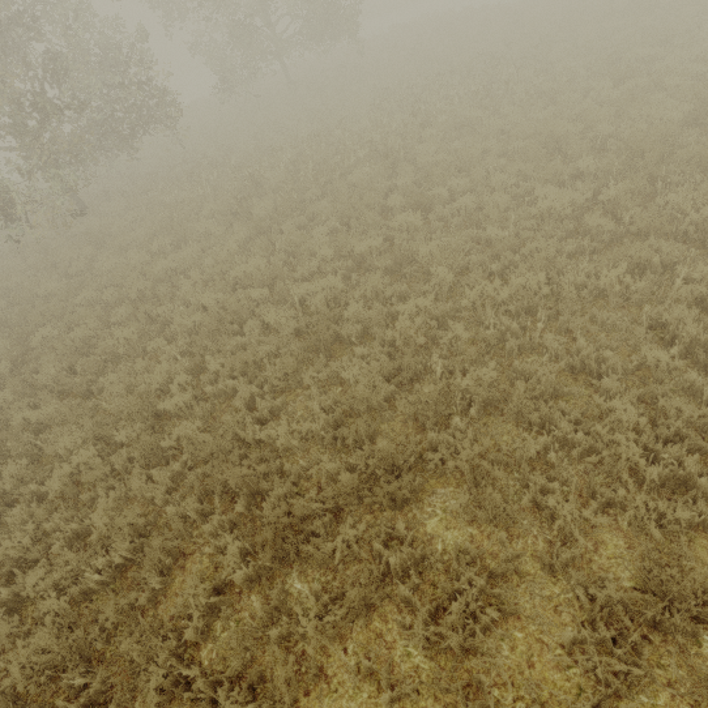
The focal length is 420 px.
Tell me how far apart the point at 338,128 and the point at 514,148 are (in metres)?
6.58

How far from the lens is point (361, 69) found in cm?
2349

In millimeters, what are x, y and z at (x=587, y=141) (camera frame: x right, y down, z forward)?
(5247, -4803, 9702)

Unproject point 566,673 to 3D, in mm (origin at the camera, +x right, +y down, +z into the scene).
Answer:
(1716, 2594, 3480)

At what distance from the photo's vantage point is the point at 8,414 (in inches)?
294

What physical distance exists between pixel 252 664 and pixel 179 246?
1109cm

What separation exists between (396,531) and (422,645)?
1017 mm

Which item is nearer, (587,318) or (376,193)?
(587,318)

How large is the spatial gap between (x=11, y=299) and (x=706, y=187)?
54.7 ft

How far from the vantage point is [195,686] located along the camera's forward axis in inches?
148

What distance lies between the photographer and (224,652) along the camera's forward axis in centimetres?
418

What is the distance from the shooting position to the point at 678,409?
4806mm

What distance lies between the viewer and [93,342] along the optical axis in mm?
8903

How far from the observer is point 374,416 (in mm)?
5886

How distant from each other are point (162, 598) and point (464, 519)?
11.5 feet

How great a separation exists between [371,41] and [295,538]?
33.1 metres

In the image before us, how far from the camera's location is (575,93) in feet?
37.4

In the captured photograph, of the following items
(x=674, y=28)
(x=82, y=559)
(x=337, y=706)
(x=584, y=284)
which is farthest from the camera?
(x=674, y=28)

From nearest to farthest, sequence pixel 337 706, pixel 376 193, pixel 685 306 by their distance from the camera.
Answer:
1. pixel 337 706
2. pixel 685 306
3. pixel 376 193

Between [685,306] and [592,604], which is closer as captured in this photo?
[592,604]

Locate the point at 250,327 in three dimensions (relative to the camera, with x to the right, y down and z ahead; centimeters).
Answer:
(-210, -54, 830)

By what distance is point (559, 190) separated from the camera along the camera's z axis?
8.29m

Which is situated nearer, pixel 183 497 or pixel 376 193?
pixel 183 497
